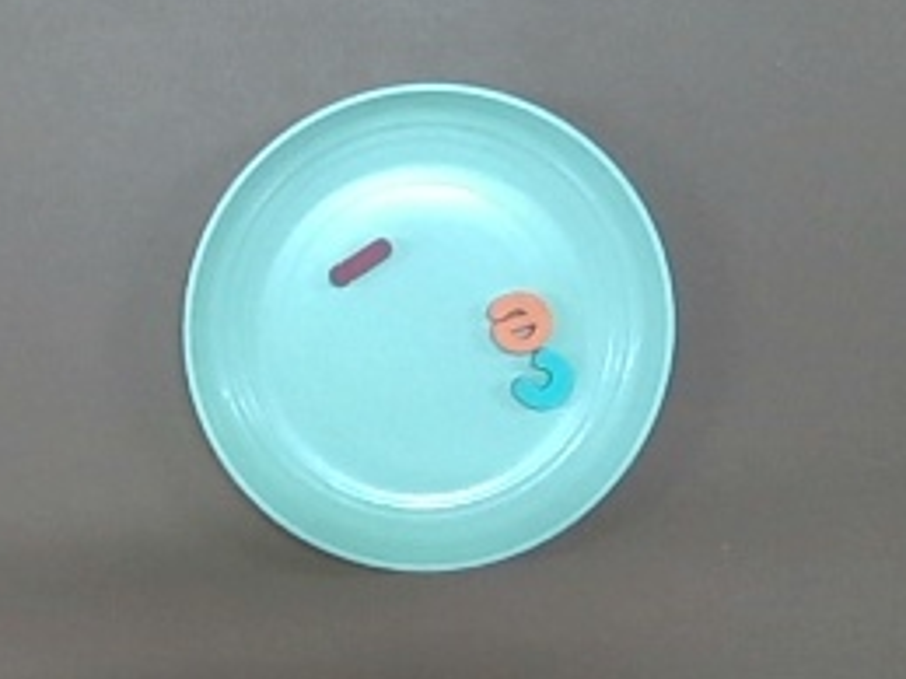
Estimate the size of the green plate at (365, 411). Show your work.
Actual span: about 19.7 cm
Opposite edges: (256, 501), (602, 154)
Span in the image = sqrt((602 - 256)^2 + (501 - 154)^2) = 490 px
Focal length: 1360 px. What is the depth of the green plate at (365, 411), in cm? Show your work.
Distance = focal length * actual span / span in the image = 1360 * 19.7 / 490 = 54.7 cm
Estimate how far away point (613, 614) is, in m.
0.588
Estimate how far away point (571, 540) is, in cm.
58.4
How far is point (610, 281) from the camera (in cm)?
55.2
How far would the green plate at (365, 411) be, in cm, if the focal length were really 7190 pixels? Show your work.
Distance = focal length * actual span / span in the image = 7190 * 19.7 / 490 = 289.1 cm
